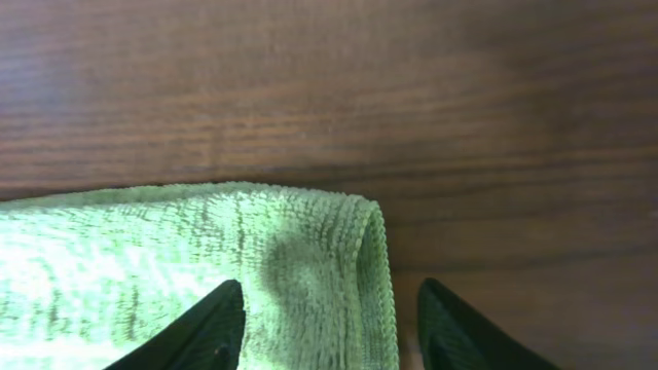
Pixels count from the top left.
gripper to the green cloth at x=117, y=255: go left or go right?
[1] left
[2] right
1
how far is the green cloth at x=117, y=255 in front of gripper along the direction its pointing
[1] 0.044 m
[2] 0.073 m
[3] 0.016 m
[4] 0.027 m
4
